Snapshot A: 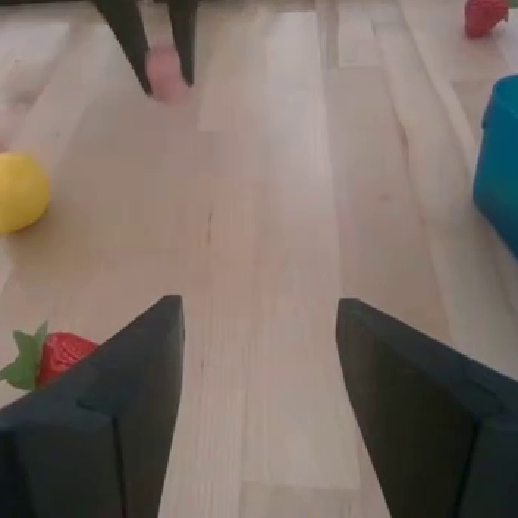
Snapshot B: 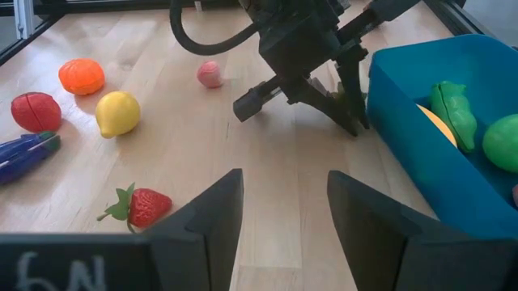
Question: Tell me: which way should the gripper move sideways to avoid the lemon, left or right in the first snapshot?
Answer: right

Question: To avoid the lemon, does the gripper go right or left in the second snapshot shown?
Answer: right

